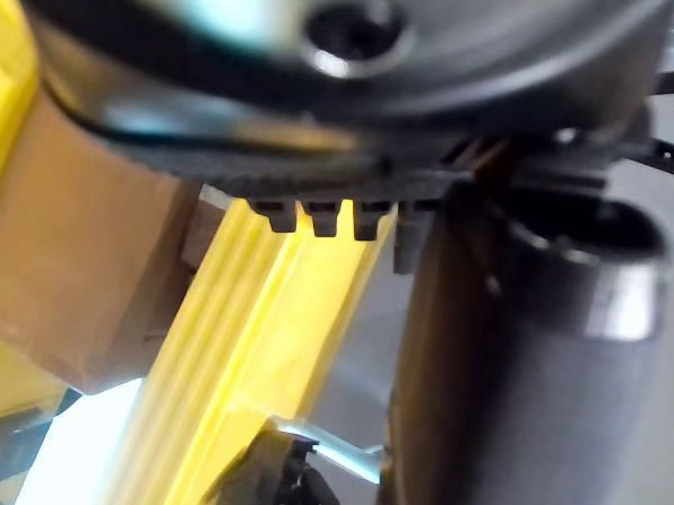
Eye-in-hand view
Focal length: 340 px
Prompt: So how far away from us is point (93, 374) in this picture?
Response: 0.44 m

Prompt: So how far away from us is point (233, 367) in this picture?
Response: 0.19 m

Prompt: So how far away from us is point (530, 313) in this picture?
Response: 0.04 m

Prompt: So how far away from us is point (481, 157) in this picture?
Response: 0.05 m

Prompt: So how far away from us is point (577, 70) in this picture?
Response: 0.04 m

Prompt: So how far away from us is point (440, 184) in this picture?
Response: 0.06 m

